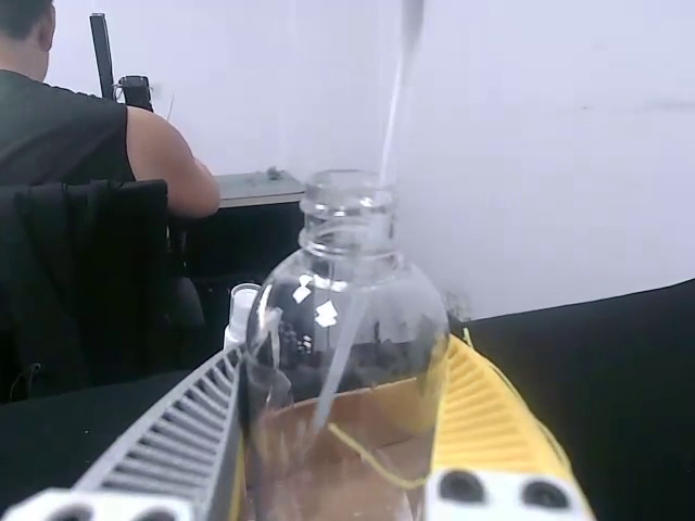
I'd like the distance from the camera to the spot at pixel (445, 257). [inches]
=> 54.0 inches.
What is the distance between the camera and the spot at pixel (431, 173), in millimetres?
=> 1386 millimetres.
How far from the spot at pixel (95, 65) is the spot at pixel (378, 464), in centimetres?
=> 196.0 centimetres.
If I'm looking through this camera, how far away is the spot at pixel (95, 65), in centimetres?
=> 172.7 centimetres.
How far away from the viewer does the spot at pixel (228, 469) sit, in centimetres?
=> 9.2 centimetres.
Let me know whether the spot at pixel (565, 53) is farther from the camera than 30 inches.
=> Yes.
